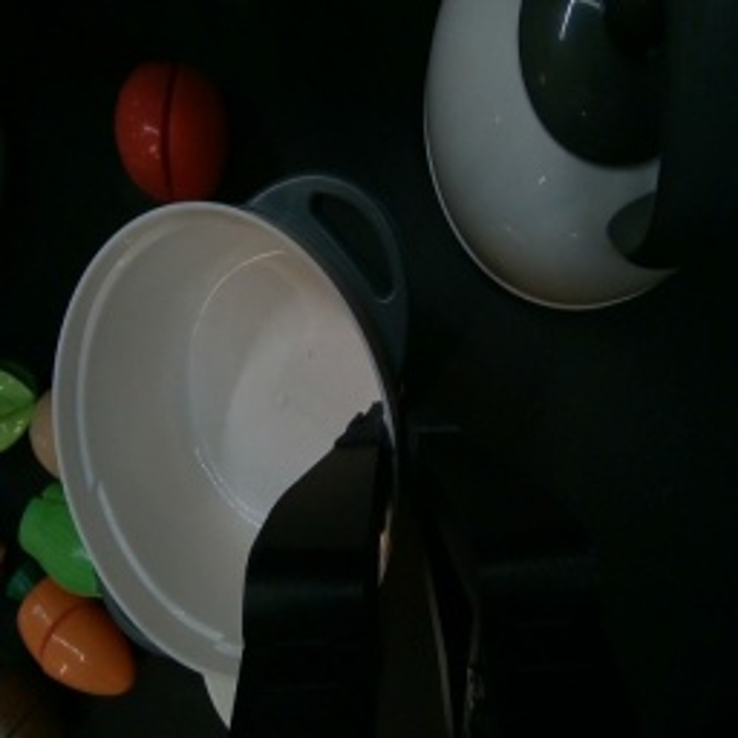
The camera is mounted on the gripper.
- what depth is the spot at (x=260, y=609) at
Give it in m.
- Approximately 0.070 meters.
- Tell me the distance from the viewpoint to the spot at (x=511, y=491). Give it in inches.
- 3.4 inches, roughly.
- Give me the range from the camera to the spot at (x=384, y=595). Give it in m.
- Maybe 0.211 meters.
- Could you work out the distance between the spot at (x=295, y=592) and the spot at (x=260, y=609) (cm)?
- Around 0.6 centimeters, point to point.
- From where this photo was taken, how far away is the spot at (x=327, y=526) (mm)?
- Somewhere near 80 millimeters.
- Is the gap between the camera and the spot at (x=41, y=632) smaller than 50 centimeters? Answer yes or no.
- yes
